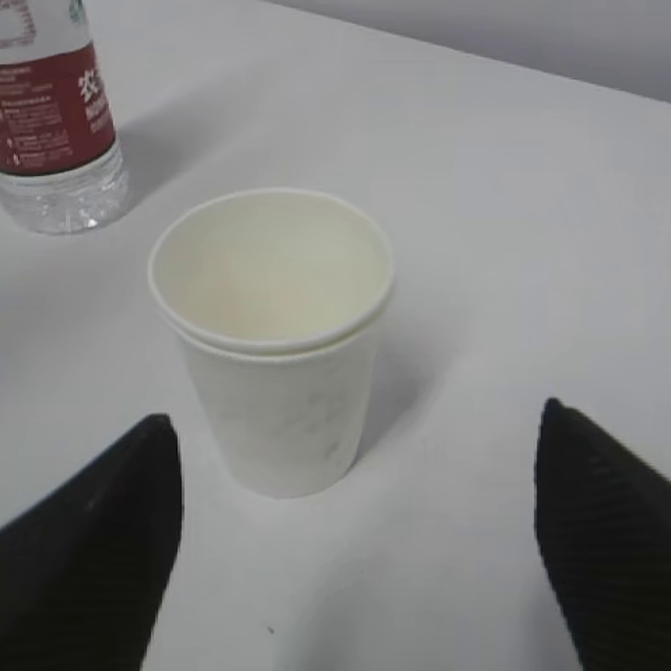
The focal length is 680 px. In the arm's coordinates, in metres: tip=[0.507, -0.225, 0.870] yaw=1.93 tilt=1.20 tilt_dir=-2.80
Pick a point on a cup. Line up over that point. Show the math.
Cup: pixel (271, 280)
Going straight down, the gripper lands at: (336, 668)
Offset right in the picture: about -0.026 m
Offset up in the picture: about 0.109 m
Picture right, in the arm's axes = (cos(yaw), sin(yaw)) = (cos(1.93), sin(1.93)) = (-0.352, 0.936)
Picture up, in the arm's axes = (-sin(yaw), cos(yaw)) = (-0.936, -0.352)
Move = offset right * picture right + offset up * picture up = -0.026 * (-0.352, 0.936) + 0.109 * (-0.936, -0.352) = (-0.093, -0.063) m
Goal = tip + move = (0.507, -0.225) + (-0.093, -0.063) = (0.414, -0.288) m
Distance to move = sqrt((-0.093)^2 + (-0.063)^2) = 0.112 m
Lined up to begin with (within 0.02 m)? 0.112 >= 0.02, so no
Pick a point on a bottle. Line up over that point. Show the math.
Bottle: pixel (20, 56)
Going straight down, the gripper lands at: (336, 668)
Offset right in the picture: about -0.140 m
Offset up in the picture: about 0.220 m
Picture right, in the arm's axes = (cos(yaw), sin(yaw)) = (cos(1.93), sin(1.93)) = (-0.352, 0.936)
Picture up, in the arm's axes = (-sin(yaw), cos(yaw)) = (-0.936, -0.352)
Move = offset right * picture right + offset up * picture up = -0.140 * (-0.352, 0.936) + 0.220 * (-0.936, -0.352) = (-0.157, -0.208) m
Goal = tip + move = (0.507, -0.225) + (-0.157, -0.208) = (0.350, -0.433) m
Distance to move = sqrt((-0.157)^2 + (-0.208)^2) = 0.261 m
Lined up to begin with (within 0.02 m)? 0.261 >= 0.02, so no
